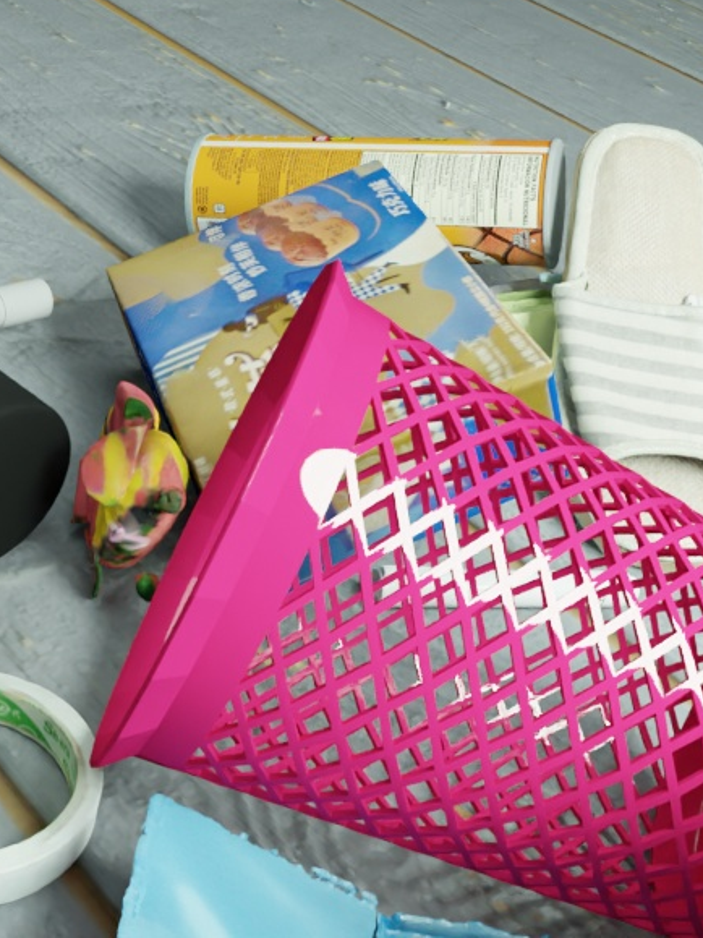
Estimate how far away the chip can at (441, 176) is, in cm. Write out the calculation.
Edge pixels: (184, 183), (562, 205)
Real size across the line of sight ≈ 22.4 cm
Size in pixels = √((562 - 184)² + (205 - 183)²) = 379 px
Focal length ≈ 1490 px
Distance from the camera = focal length · real size / size in pixels = 1490 · 22.4 / 379 = 88.1 cm
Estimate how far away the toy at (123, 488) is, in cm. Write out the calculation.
Edge pixels: (125, 381), (96, 596)
Real size across the line of sight ≈ 9.1 cm
Size in pixels = √((125 - 96)² + (596 - 381)²) = 217 px
Distance from the camera = focal length · real size / size in pixels = 1490 · 9.1 / 217 = 62.5 cm
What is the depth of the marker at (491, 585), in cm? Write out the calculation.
Edge pixels: (417, 572), (594, 591)
Real size across the line of sight ≈ 8.0 cm
Size in pixels = √((594 - 417)² + (591 - 572)²) = 178 px
Distance from the camera = focal length · real size / size in pixels = 1490 · 8.0 / 178 = 67.0 cm
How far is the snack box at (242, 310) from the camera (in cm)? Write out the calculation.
Edge pixels: (165, 420), (492, 289)
Real size across the line of sight ≈ 16.5 cm
Size in pixels = √((492 - 165)² + (420 - 289)²) = 352 px
Distance from the camera = focal length · real size / size in pixels = 1490 · 16.5 / 352 = 69.8 cm
